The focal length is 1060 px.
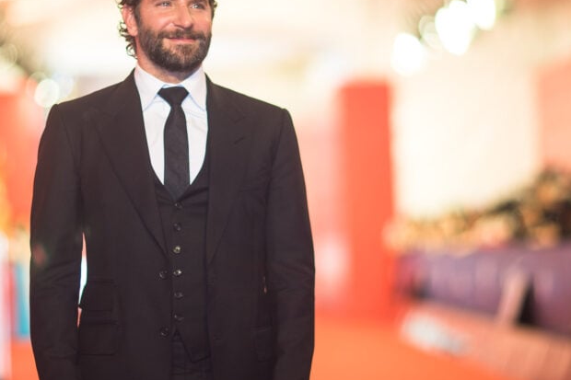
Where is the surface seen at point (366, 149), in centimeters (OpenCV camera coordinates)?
(101, -51, 1335)

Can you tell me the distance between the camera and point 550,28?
11.7 metres

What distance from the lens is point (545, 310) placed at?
7.46 m

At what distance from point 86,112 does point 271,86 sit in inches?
563

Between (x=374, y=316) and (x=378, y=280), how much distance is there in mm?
441

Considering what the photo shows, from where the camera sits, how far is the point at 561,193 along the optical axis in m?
7.85

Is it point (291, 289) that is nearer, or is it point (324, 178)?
point (291, 289)

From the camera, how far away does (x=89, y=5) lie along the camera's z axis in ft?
37.9

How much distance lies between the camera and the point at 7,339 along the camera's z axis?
7.41m

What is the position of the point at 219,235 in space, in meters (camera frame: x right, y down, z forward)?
(-0.10, 0.07, 1.68)

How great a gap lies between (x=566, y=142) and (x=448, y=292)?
2043 millimetres

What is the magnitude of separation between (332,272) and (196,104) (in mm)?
12551

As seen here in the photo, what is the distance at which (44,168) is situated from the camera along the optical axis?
5.59 ft

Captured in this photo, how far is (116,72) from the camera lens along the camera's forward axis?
15.1 m

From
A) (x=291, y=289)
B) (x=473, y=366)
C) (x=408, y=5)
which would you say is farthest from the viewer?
(x=408, y=5)

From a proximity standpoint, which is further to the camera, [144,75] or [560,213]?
[560,213]

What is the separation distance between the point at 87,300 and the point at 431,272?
980 cm

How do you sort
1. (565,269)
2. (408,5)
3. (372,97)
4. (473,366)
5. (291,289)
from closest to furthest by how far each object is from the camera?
(291,289)
(565,269)
(473,366)
(408,5)
(372,97)

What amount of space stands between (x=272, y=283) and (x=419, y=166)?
1252 cm

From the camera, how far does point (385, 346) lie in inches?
402

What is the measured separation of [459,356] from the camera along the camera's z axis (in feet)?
29.6

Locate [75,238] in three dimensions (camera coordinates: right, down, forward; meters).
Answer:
(-0.33, 0.08, 1.68)

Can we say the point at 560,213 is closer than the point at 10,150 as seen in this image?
Yes
